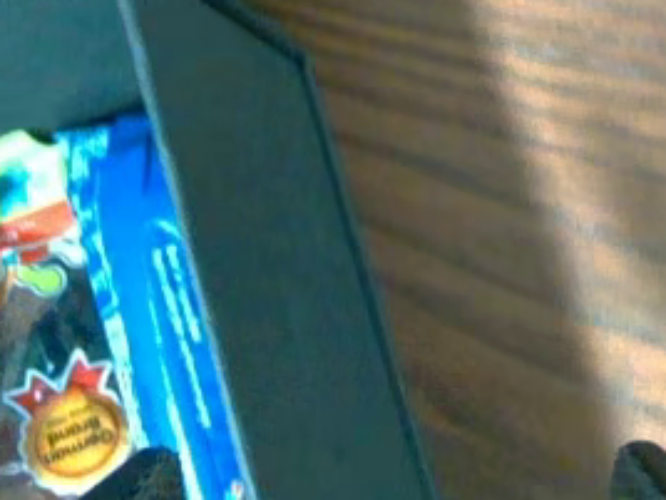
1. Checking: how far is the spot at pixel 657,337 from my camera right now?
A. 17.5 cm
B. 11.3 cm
A. 17.5 cm
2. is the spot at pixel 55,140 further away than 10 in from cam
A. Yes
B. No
B. No
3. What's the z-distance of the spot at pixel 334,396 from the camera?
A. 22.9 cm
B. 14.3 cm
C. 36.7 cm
B. 14.3 cm
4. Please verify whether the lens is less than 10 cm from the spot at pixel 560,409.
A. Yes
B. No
B. No
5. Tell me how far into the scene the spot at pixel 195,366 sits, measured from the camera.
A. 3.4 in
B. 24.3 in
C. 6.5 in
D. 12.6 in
C. 6.5 in
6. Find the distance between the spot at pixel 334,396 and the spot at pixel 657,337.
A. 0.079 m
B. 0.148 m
A. 0.079 m
